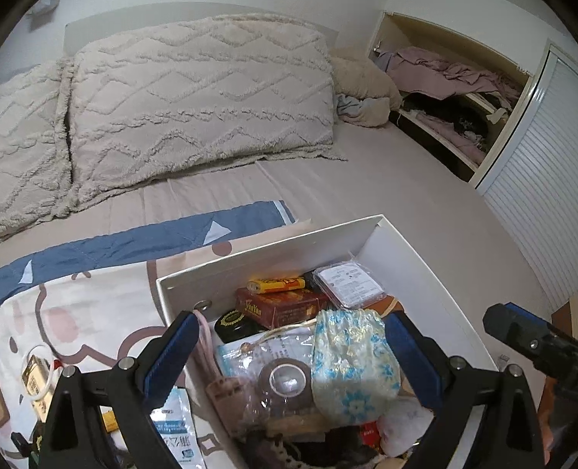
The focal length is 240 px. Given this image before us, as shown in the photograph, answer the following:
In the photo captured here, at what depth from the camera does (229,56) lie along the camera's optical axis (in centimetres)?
39.8

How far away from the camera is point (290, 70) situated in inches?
18.76

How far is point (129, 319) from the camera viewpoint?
0.210 metres

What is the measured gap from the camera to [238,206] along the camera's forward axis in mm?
407

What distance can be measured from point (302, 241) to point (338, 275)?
77mm

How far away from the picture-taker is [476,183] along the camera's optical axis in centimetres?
71.1

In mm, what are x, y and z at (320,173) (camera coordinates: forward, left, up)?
(537, -74, 144)

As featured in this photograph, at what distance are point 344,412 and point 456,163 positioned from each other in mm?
1052

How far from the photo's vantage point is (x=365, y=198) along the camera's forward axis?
512 mm

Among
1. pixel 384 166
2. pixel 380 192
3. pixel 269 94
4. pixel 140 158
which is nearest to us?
pixel 140 158

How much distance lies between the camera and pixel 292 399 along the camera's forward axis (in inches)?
5.88

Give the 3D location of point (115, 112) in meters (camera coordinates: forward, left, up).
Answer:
(0.319, 0.337, 0.245)

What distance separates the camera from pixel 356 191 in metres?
0.522

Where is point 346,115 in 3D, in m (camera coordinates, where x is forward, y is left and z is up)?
(0.791, -0.216, 0.453)

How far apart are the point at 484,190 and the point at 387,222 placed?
0.800 m

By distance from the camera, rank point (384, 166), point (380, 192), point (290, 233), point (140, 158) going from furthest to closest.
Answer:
point (384, 166) > point (380, 192) > point (140, 158) > point (290, 233)

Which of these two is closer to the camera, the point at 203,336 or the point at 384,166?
the point at 203,336

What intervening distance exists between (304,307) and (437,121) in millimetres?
1116

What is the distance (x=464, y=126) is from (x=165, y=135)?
118.6 cm

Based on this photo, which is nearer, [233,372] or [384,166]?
[233,372]

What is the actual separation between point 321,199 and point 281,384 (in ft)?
1.213

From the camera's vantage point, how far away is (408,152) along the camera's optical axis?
78.3cm
